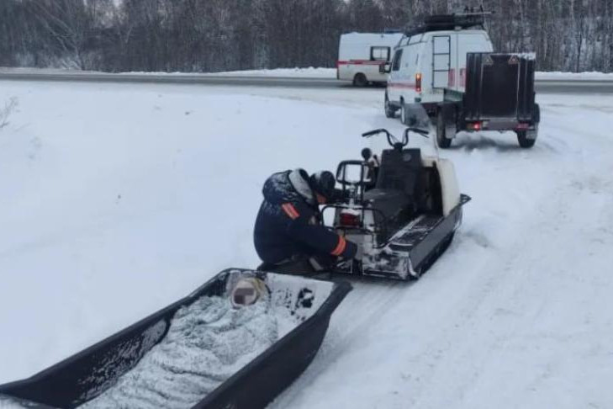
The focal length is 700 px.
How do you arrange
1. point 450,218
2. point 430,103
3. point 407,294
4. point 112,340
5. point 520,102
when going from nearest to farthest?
point 112,340, point 407,294, point 450,218, point 520,102, point 430,103

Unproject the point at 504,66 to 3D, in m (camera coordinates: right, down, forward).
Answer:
(3.58, -2.49, 12.64)

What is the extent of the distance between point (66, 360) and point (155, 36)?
134 ft

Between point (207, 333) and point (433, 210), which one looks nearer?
point (207, 333)

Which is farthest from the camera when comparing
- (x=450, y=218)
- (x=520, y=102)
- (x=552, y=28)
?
(x=552, y=28)

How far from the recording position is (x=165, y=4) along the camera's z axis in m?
43.9

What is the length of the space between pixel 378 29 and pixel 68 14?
69.5 feet

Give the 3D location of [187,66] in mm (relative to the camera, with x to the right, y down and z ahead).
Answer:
(-6928, -8083, 40812)

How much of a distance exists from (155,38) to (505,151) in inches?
1320

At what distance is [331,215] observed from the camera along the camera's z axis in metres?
8.16

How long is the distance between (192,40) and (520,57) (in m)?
31.0

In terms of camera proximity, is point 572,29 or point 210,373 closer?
point 210,373

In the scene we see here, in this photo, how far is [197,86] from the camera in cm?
2572

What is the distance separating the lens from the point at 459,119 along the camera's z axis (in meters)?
12.9

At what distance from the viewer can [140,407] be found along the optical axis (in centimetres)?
396

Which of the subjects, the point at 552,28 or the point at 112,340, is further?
the point at 552,28

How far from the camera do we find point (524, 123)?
41.4ft

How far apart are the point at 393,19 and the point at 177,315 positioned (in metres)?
33.8

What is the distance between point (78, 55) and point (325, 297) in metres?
44.0

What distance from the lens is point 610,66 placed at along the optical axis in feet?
106

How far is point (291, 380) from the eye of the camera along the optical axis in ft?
14.4

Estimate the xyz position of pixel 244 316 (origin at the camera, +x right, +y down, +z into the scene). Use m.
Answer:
(-0.44, 0.80, 4.96)

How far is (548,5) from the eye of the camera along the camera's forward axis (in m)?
33.6
